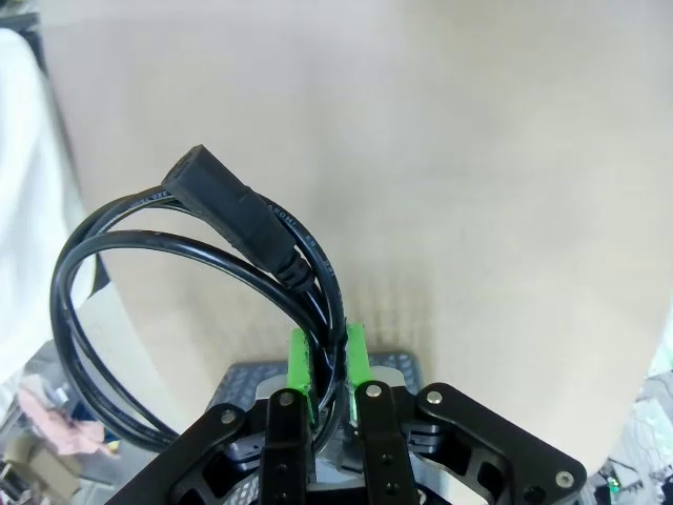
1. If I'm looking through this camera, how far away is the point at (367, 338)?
From where the picture was taken, the point at (367, 338) is about 13.8 inches away.
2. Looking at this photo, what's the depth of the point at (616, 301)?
Relative to the camera, the point at (616, 301) sits at a depth of 12.4 inches.
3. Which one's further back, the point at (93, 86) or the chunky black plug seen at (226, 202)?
Between the chunky black plug seen at (226, 202) and the point at (93, 86), the one that lies farther from the camera is the point at (93, 86).
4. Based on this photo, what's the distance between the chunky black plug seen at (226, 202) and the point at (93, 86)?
The segment joining the chunky black plug seen at (226, 202) and the point at (93, 86) has a length of 10.5 inches.
